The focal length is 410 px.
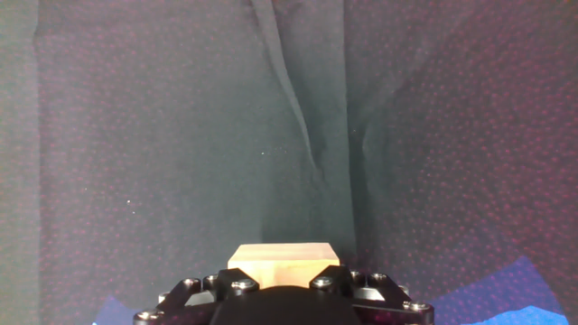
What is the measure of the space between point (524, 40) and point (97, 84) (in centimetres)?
34.6

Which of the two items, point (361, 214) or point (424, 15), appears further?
point (424, 15)

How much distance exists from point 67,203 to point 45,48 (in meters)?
0.125

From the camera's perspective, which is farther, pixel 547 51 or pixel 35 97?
pixel 547 51

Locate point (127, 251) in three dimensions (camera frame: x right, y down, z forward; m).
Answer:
(-0.119, 0.067, 0.298)

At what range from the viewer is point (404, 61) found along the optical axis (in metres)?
0.332

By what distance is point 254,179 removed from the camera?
1.019 feet

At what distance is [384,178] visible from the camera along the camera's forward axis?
0.314 meters

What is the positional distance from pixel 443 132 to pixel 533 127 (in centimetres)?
7.2

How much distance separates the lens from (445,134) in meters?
0.322

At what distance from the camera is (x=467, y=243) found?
1.009 feet

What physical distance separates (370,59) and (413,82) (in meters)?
0.039

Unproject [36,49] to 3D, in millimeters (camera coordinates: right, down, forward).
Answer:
(-201, -86, 322)

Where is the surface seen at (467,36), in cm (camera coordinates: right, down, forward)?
(14.4, -10.1, 33.7)

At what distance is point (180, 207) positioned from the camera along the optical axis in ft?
1.000

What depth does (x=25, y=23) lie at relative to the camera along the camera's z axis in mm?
325

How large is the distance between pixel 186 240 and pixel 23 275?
117 millimetres

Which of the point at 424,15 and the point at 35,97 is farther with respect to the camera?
the point at 424,15

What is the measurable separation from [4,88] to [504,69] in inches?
15.55

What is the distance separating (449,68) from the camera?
332 millimetres

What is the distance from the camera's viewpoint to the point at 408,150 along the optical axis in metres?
0.319
